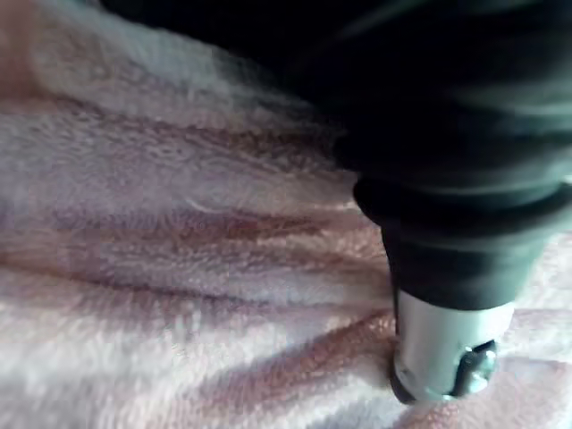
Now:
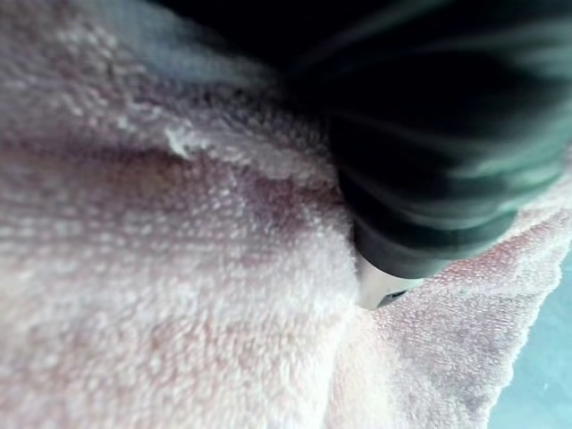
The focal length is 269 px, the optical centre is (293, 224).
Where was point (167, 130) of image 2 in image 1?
moved
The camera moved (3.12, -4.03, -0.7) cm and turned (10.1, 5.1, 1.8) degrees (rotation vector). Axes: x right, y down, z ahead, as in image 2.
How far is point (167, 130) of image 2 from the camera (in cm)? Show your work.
In image 1: it moved, so can't triangulate
Estimated depth ≈ 6.6 cm
